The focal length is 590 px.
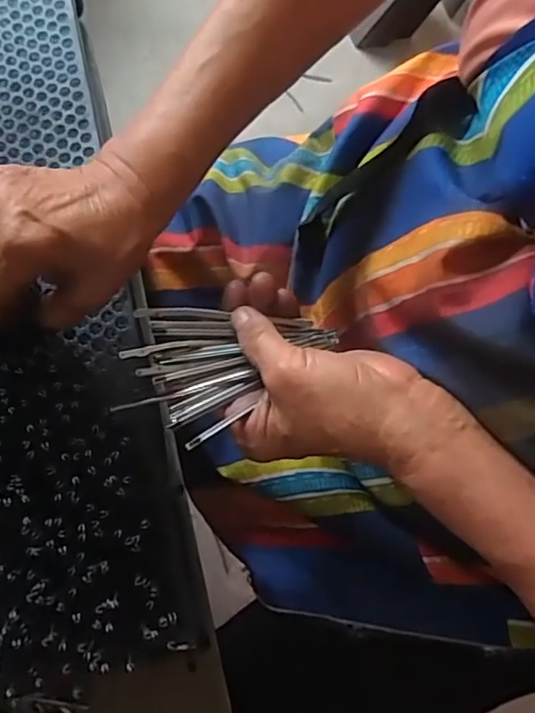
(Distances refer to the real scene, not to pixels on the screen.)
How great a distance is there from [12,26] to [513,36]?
1.198 feet

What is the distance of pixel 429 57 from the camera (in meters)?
0.46

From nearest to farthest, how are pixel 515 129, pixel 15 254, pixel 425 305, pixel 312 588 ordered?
pixel 515 129, pixel 15 254, pixel 425 305, pixel 312 588

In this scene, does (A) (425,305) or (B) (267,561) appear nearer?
(A) (425,305)

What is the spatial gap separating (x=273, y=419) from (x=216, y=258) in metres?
0.23

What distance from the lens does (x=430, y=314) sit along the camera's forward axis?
1.007ft

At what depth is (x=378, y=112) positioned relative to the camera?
18.12 inches

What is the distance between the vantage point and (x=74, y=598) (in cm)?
30.7

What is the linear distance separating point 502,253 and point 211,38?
188mm

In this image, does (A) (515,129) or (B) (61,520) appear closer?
(A) (515,129)

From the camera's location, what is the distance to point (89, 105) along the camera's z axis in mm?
419

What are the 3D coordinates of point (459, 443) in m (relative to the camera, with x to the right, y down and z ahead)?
(0.088, 0.040, 0.298)

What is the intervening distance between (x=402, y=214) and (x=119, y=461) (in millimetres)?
211

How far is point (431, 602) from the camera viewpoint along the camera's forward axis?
44.0 centimetres

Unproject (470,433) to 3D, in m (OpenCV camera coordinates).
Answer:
(0.095, 0.036, 0.303)

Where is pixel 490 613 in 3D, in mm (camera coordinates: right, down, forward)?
(143, 169, 423)

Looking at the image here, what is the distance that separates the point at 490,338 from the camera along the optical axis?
291mm

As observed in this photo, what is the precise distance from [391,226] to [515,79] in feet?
0.36

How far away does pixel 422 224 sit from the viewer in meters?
0.32

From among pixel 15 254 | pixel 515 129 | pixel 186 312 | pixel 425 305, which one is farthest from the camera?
pixel 186 312

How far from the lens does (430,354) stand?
0.33 meters

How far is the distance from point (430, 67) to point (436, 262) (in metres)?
0.23
